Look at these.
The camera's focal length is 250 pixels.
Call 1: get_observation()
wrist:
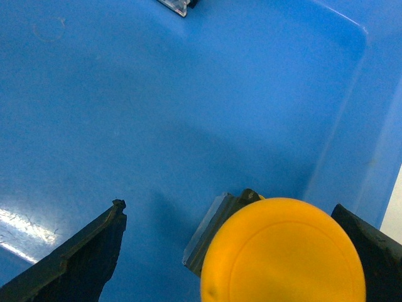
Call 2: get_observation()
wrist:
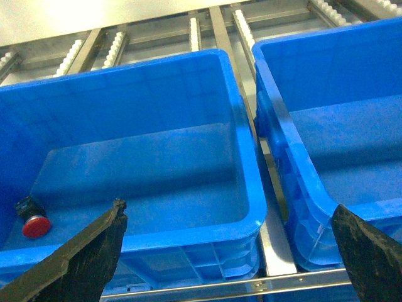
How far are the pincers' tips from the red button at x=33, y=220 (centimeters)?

43.9 centimeters

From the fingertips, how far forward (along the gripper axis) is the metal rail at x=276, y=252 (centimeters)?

15.6 centimeters

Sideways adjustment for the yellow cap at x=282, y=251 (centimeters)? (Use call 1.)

Right 1.1 centimeters

